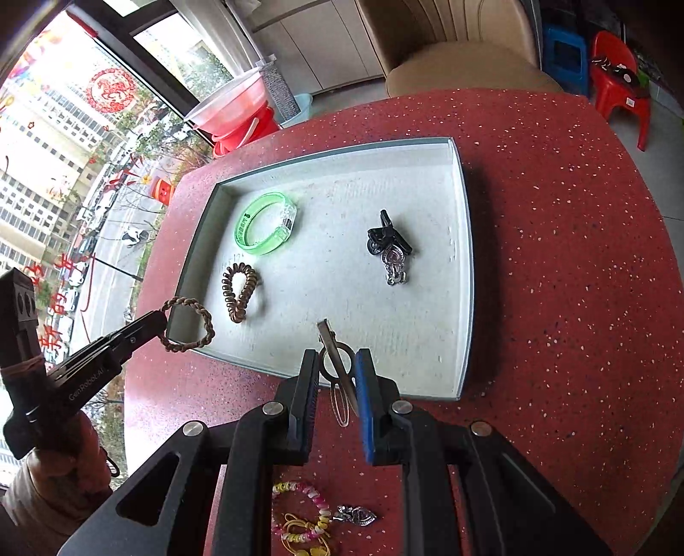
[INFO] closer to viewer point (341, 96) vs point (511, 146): point (511, 146)
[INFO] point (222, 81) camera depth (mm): 1072
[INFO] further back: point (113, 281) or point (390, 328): point (113, 281)
